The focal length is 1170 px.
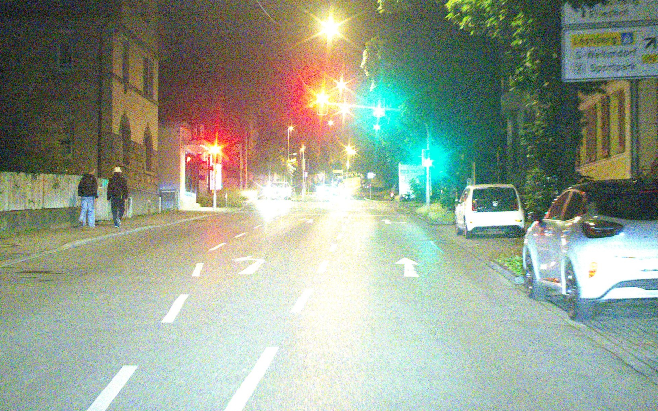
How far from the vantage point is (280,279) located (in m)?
18.5

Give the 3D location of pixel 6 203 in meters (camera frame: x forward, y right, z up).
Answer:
(27.80, -7.58, -0.06)

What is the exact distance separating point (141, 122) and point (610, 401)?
37.2m

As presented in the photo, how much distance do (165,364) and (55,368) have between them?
0.90 metres

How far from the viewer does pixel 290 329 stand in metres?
12.2

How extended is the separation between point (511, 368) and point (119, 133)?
32.6 m

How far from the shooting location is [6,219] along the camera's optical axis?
2744 centimetres

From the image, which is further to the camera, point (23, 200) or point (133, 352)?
point (23, 200)

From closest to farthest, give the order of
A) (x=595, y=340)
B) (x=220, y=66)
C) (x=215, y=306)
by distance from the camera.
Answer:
(x=595, y=340)
(x=215, y=306)
(x=220, y=66)

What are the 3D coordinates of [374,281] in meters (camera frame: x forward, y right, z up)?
(18.44, 0.75, -1.24)

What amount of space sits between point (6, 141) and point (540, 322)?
20.1 meters

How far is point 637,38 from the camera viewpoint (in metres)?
17.0

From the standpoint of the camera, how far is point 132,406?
8.09 meters

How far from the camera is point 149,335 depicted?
11716mm

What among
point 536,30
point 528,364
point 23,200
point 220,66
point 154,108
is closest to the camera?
point 528,364

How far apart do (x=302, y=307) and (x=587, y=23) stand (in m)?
6.28

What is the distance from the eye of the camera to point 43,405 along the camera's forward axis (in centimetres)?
814

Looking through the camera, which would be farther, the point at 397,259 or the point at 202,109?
the point at 202,109

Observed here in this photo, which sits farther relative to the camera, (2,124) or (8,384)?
(2,124)

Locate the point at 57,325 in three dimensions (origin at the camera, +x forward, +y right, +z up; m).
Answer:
(12.41, -2.84, -1.30)

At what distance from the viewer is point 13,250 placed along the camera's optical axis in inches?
951

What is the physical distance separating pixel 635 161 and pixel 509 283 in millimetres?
10724

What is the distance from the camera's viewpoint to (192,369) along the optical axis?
9619 mm
